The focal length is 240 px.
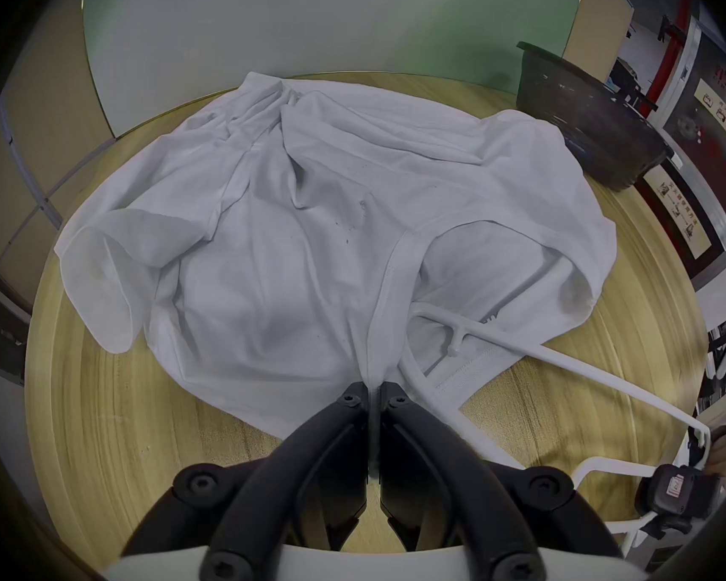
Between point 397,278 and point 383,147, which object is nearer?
point 397,278

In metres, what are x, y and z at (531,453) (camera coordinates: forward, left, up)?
(0.101, -0.100, -0.101)

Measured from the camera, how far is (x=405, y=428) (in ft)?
0.23

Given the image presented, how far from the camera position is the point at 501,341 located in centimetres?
13.0

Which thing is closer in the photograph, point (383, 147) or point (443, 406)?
point (443, 406)

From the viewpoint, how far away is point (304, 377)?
0.13m

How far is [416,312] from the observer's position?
14.0 cm

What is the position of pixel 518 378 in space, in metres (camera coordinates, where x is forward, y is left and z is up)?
(0.122, -0.095, -0.055)

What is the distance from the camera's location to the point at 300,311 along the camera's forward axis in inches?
5.44

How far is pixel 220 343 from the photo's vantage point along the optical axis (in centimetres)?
13.0

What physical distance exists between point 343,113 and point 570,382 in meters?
0.30

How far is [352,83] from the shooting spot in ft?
0.95

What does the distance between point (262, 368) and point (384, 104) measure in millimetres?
334

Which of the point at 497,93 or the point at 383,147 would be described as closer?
the point at 383,147

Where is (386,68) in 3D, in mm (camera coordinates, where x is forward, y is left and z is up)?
(361, -42, 465)

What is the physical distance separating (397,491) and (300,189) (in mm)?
192

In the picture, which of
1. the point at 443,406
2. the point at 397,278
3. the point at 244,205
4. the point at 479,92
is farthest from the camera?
the point at 479,92

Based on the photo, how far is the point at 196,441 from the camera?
0.10 m

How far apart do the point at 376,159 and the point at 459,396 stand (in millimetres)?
191

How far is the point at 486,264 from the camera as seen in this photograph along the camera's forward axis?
0.15 m

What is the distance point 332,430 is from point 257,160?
21.3 centimetres

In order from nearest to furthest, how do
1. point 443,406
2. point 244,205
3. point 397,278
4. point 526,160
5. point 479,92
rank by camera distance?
point 443,406 < point 397,278 < point 244,205 < point 526,160 < point 479,92

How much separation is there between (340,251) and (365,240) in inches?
0.71
